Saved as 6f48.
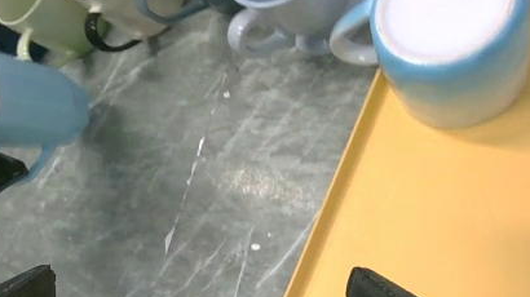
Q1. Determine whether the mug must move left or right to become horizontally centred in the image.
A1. Left

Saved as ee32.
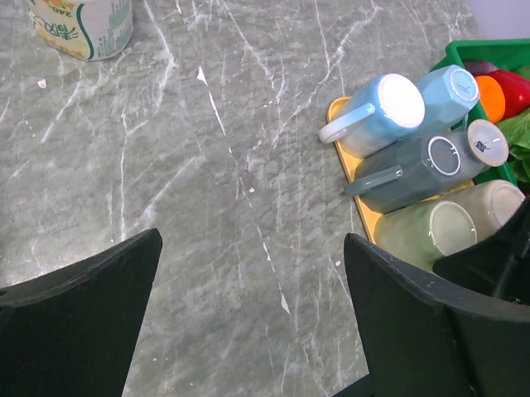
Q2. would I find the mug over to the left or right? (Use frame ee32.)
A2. Right

